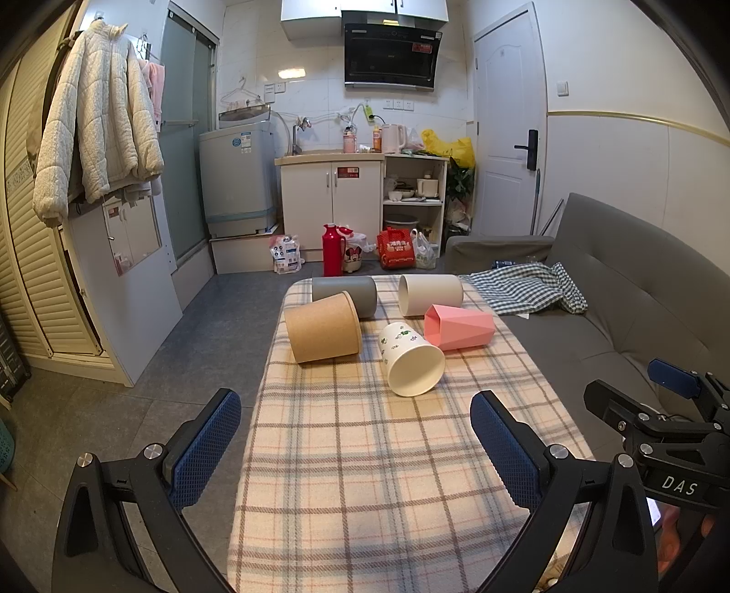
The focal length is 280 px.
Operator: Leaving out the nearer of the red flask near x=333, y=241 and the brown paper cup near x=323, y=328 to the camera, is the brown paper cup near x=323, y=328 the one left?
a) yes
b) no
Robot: b
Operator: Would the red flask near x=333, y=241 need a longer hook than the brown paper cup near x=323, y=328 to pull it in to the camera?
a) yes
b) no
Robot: a
